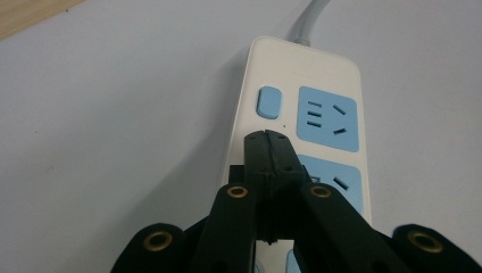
In reality, the blue switch is 0.4 inches wide.
Taking depth into account, the white power strip at (307, 73) and the blue switch at (269, 102) are 1.3 inches apart.
The range from the camera to the blue switch is 5.0 inches.
